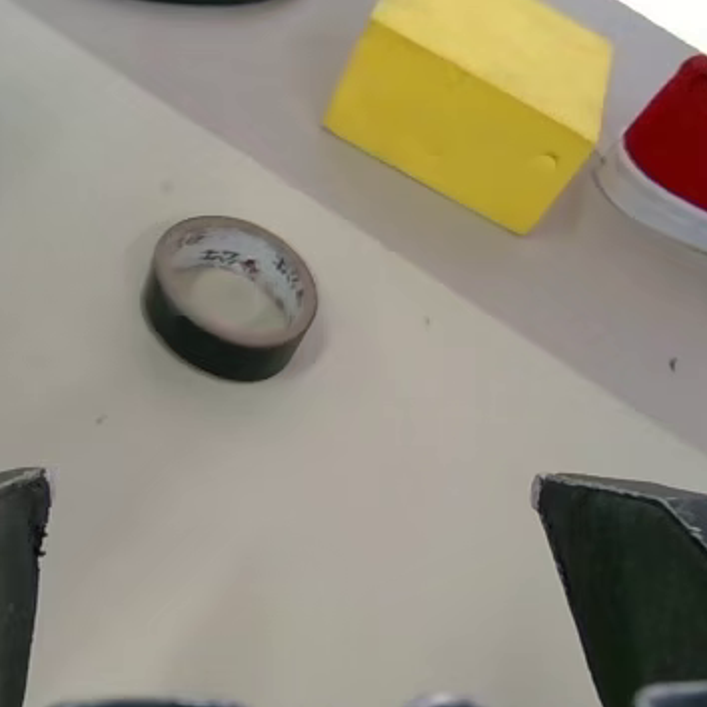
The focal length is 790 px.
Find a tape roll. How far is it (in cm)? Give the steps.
Position in the image: (244, 354)
Edge pixels: (149, 271), (311, 325)
Apparent span = √((311 − 149)² + (325 − 271)²) = 171 px
Physical span ≈ 5.1 cm
Depth = focal length × physical span ÷ apparent span = 790 × 5.1 ÷ 171 = 23.6 cm
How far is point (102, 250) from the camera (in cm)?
25.2
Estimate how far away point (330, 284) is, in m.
0.281
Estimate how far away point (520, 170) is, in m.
0.316
